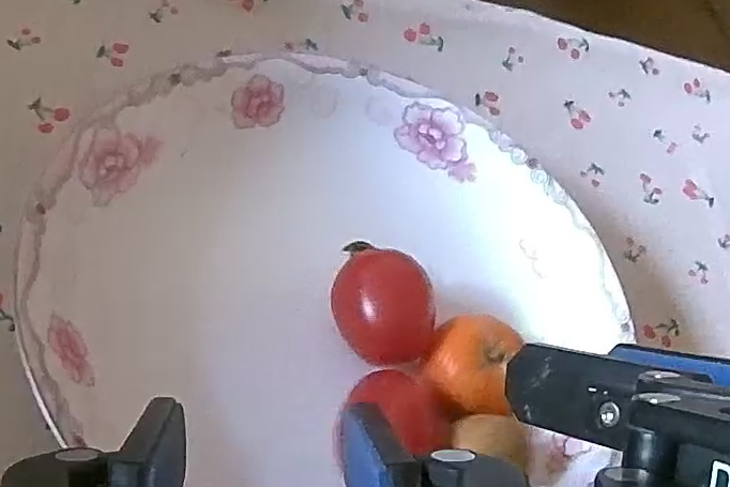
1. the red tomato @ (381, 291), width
Approx. 3.1 cm
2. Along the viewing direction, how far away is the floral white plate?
Approx. 24.8 cm
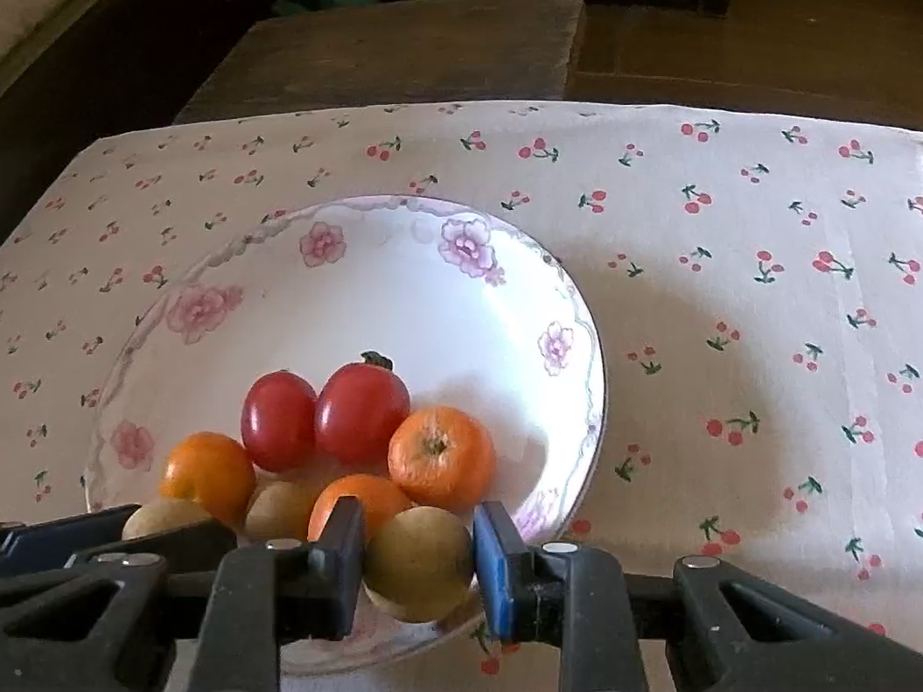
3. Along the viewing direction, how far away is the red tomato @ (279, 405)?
Approx. 22.0 cm
